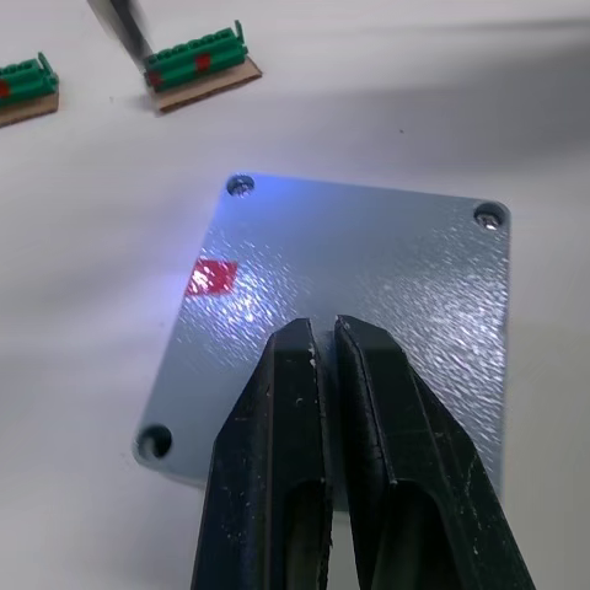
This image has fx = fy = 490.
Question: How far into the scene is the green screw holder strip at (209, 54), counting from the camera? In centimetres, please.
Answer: Maybe 21.8 centimetres.

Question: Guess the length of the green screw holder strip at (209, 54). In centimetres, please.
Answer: Around 4.8 centimetres, longest side.

